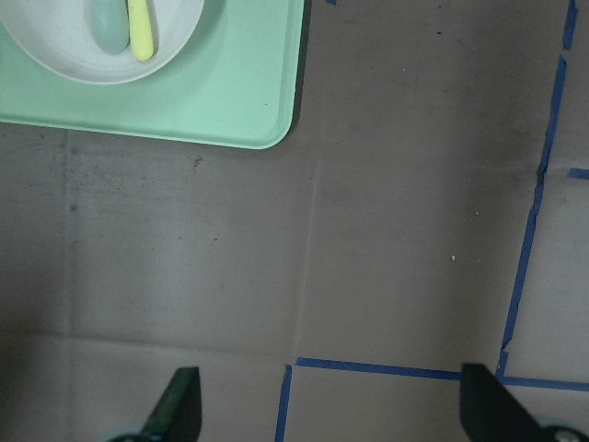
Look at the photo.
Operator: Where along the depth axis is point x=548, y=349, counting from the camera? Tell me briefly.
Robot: Maybe 0.477 m.
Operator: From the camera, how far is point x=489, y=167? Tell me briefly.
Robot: Its depth is about 0.442 m.
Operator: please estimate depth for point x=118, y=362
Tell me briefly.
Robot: About 0.474 m from the camera.
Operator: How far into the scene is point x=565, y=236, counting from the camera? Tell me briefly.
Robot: About 0.455 m from the camera.
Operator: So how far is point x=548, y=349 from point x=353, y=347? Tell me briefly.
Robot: ~0.219 m
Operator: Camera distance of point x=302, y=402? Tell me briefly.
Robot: Around 0.484 m.
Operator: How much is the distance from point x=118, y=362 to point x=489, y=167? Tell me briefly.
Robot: Roughly 0.451 m.
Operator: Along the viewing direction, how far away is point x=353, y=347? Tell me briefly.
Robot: 0.474 m, roughly.
